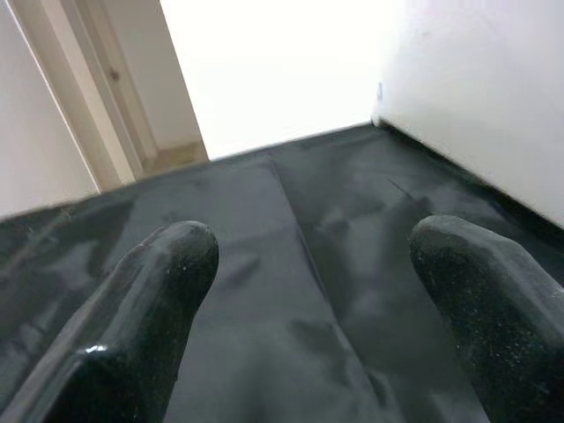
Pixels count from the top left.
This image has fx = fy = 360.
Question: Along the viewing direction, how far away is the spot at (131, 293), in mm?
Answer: 64 millimetres

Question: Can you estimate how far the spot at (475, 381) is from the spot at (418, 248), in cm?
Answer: 3.4 centimetres

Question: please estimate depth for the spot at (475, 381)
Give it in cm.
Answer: 7.4 centimetres

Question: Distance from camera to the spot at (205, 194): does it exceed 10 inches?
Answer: Yes

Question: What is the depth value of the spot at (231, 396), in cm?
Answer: 20.3 centimetres

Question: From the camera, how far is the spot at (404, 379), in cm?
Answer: 19.6 centimetres

